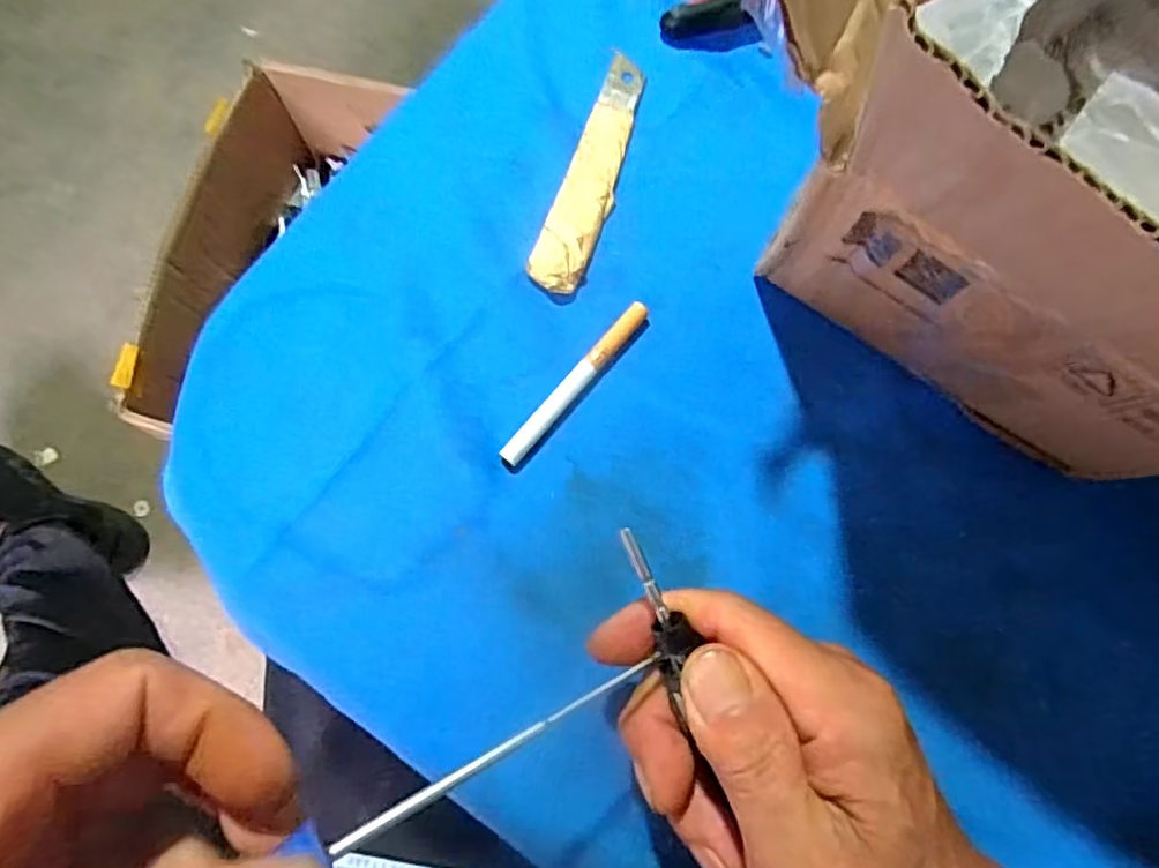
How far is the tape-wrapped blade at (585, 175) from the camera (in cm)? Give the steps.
Edge pixels: (640, 69), (545, 291)
True size ~ 10.5 cm
Apparent size = sqrt((640 - 545)**2 + (291 - 69)**2) = 241 px
Focal length ~ 730 px
Depth = focal length * true size / apparent size = 730 * 10.5 / 241 = 31.8 cm
